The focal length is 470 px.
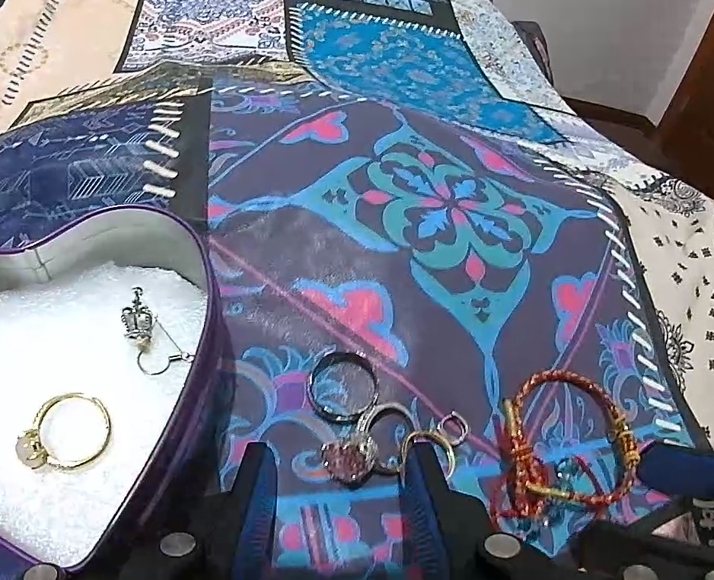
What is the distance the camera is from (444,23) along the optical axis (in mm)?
539

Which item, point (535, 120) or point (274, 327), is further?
point (535, 120)

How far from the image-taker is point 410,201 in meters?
0.176

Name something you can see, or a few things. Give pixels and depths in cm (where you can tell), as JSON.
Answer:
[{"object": "red braided bracelet", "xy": [565, 451]}, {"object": "dark ring", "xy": [341, 384]}, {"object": "gold ring", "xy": [71, 434]}, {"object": "crown earring", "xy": [141, 323], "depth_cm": 11.1}, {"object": "patchwork cloth", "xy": [417, 200], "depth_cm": 17.8}, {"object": "heart-stone ring", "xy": [352, 457]}]

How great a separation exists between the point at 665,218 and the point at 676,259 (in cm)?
4.3

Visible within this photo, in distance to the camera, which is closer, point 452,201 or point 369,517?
point 369,517

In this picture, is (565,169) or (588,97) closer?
(565,169)

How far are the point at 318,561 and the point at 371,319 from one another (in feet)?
0.251

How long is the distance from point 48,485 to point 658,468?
0.632 feet

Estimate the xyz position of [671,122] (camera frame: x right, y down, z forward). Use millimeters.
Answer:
(1397, -788, 1650)

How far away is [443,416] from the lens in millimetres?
143

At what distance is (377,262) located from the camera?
0.159 meters

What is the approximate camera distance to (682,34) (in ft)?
4.721

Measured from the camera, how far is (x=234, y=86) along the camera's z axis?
0.220 meters

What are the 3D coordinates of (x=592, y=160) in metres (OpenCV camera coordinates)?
(0.198, -0.114, 0.351)

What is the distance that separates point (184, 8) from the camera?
1.433ft

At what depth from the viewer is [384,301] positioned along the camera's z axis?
154mm

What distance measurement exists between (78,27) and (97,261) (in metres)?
0.432
